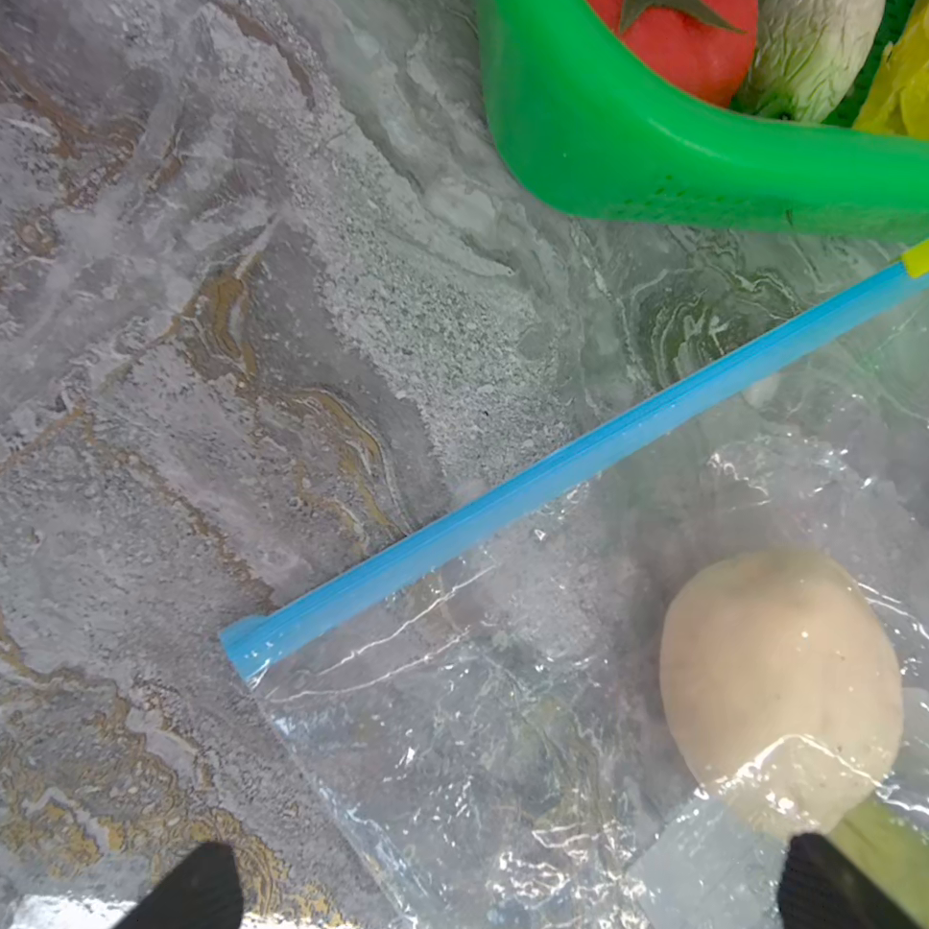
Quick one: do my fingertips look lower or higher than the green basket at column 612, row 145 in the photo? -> The fingertips are lower in the photo.
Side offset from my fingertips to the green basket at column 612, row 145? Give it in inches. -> 0.8 in to the right, roughly.
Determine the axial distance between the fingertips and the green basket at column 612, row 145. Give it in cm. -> Roughly 9.3 cm ahead of the tips.
